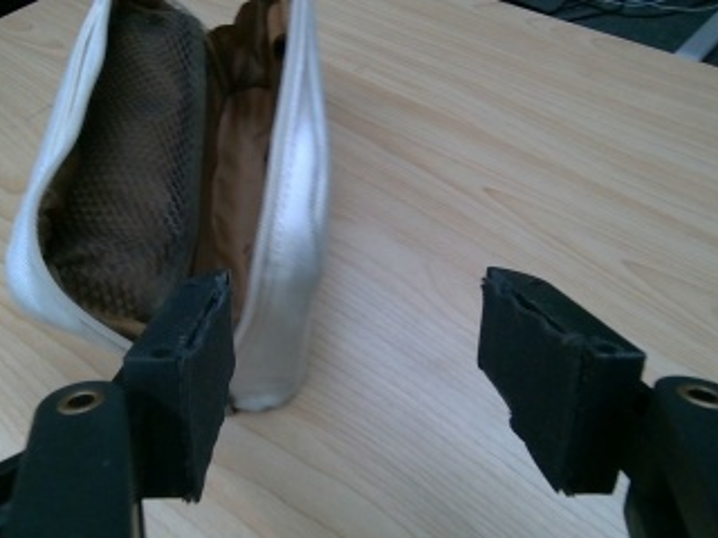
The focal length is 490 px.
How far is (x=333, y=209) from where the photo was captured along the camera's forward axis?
0.261 metres

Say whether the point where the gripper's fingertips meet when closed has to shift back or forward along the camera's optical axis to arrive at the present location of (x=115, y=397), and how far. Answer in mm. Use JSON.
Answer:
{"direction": "back", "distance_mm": 48}

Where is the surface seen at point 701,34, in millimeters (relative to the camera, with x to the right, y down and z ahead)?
(1040, -718, 1581)

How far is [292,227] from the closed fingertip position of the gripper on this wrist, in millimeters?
32

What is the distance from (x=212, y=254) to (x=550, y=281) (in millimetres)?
161

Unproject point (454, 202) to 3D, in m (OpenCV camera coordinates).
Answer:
(0.050, -0.035, 0.264)

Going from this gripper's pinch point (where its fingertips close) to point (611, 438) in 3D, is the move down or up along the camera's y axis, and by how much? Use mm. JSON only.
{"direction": "down", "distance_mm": 19}

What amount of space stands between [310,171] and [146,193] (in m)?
0.085

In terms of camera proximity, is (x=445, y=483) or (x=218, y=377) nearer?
(x=218, y=377)

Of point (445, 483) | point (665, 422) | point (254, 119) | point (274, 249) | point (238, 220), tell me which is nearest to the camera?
point (665, 422)

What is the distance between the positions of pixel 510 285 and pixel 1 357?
0.227 m

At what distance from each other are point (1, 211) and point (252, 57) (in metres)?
0.174

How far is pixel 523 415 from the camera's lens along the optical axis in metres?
0.090

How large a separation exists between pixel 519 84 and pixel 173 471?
0.320 m

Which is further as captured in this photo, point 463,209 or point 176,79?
point 463,209

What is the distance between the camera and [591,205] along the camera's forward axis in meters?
0.262

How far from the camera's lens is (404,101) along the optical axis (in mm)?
314

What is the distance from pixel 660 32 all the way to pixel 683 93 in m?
1.647

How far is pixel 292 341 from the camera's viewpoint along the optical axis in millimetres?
160

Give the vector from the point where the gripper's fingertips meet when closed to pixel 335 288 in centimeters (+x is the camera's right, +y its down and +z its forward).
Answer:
(-1.0, 0.3, 11.9)

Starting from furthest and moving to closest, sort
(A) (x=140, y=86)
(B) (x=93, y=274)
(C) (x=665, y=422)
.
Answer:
1. (A) (x=140, y=86)
2. (B) (x=93, y=274)
3. (C) (x=665, y=422)

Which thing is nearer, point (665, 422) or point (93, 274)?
point (665, 422)

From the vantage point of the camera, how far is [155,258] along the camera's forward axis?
17.3 centimetres

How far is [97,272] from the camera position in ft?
0.507

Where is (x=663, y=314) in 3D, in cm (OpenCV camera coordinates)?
(13.2, 2.0, 22.5)

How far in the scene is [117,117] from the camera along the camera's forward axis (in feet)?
0.642

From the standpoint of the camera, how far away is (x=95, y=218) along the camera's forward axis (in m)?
0.165
